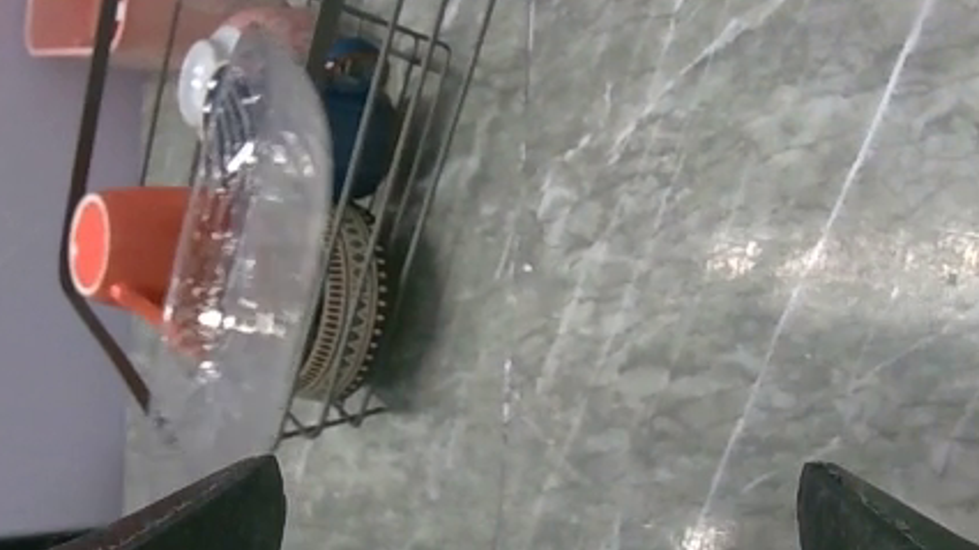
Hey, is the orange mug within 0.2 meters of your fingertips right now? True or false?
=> false
